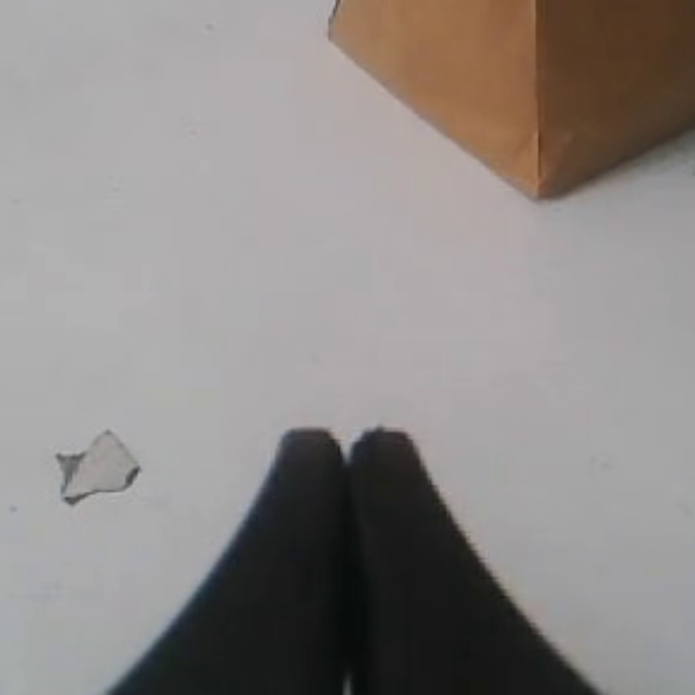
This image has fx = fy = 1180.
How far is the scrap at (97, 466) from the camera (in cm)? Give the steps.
Physical span ≈ 2.0 cm
Edges: (60, 477), (132, 456)
Span in pixels = √((132 − 60)² + (477 − 456)²) = 75 px
Depth = focal length × physical span / span in pixels = 1180 × 2.0 / 75 = 31.5 cm
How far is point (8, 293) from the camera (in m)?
0.382
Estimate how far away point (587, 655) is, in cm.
26.7
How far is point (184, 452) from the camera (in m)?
0.323
